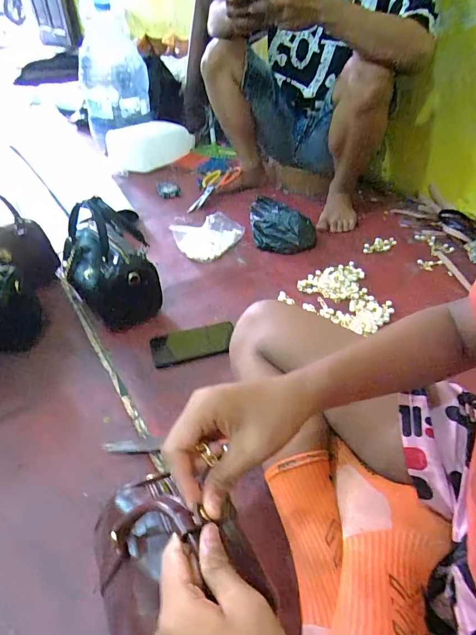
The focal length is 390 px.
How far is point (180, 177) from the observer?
1.486 metres

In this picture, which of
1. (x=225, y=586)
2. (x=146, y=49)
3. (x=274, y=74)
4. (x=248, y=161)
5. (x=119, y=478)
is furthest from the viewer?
(x=146, y=49)

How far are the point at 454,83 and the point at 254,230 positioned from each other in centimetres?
67.8

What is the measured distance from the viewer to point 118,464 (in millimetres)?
571

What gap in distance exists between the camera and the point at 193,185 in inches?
56.47

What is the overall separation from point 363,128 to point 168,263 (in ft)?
2.265

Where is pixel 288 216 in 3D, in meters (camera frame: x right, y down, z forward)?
(0.138, -0.280, 1.068)

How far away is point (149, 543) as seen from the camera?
364mm

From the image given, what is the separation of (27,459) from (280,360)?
405 mm

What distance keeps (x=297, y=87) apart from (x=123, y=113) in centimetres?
82.1

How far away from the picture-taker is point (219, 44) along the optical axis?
44.52 inches

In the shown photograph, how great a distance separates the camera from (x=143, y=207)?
123.6cm

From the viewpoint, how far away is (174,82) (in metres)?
1.946

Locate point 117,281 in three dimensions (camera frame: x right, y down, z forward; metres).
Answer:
(-0.235, -0.071, 0.757)

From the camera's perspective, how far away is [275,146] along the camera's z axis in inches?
54.48

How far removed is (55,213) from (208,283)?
42.24 inches

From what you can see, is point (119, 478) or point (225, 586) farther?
point (119, 478)

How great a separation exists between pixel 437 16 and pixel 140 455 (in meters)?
1.142

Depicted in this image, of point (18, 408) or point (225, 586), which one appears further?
point (18, 408)

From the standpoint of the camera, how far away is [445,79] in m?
1.058

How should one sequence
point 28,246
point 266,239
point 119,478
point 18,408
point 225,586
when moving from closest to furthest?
point 225,586
point 119,478
point 18,408
point 28,246
point 266,239

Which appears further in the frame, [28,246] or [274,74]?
[274,74]

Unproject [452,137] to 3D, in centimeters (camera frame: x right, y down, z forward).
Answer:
(65.3, -54.8, 118.0)
